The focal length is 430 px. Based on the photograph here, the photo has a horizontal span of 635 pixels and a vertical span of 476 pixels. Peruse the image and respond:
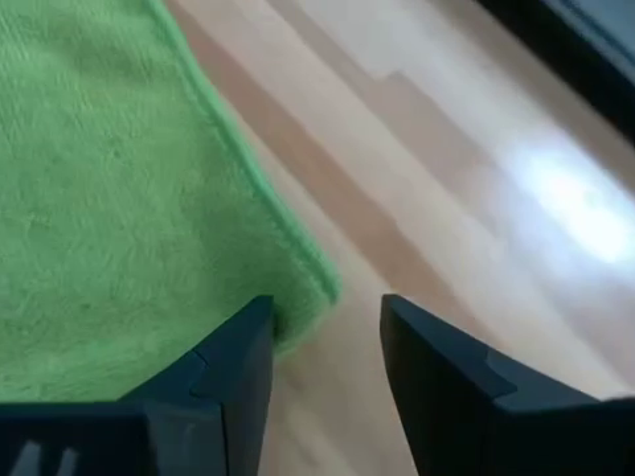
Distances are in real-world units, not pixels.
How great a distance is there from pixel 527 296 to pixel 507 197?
0.038 metres

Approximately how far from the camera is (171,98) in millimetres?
129

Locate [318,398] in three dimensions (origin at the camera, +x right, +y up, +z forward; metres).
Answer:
(0.000, -0.043, 0.115)

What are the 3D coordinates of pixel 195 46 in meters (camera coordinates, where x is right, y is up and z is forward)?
(-0.045, 0.070, 0.155)

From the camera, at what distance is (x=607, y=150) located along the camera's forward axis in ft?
0.633

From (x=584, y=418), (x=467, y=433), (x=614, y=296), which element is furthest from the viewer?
(x=614, y=296)

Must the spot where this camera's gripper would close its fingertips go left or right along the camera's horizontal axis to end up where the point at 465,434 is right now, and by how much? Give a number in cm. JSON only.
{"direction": "right", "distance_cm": 2.0}

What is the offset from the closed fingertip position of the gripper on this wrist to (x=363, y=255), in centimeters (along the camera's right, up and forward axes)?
(1.2, 1.3, 2.8)

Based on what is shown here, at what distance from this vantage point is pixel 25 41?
120 millimetres

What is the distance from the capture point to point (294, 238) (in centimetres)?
12.1

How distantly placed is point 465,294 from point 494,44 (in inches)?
5.02

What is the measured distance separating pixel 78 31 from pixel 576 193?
0.187 metres

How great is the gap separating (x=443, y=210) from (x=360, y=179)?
0.032m

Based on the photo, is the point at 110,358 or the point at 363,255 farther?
the point at 363,255

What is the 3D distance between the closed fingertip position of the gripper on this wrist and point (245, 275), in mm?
25

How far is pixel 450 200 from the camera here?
157 millimetres

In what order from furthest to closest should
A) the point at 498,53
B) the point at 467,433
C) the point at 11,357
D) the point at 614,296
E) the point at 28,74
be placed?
the point at 498,53
the point at 614,296
the point at 28,74
the point at 11,357
the point at 467,433

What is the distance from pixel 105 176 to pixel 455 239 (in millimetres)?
113

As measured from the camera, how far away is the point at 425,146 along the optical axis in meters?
0.165

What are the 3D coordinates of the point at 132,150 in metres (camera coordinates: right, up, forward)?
(-0.053, 0.025, 0.120)

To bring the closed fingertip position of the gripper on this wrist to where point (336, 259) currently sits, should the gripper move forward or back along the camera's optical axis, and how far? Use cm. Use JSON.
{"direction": "forward", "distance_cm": 2.5}

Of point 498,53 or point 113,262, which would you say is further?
point 498,53

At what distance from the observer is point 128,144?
0.395ft

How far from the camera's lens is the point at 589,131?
0.639ft

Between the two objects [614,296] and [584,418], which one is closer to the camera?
[584,418]

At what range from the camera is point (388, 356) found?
0.099 m

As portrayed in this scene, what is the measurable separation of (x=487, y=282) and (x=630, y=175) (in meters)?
0.096
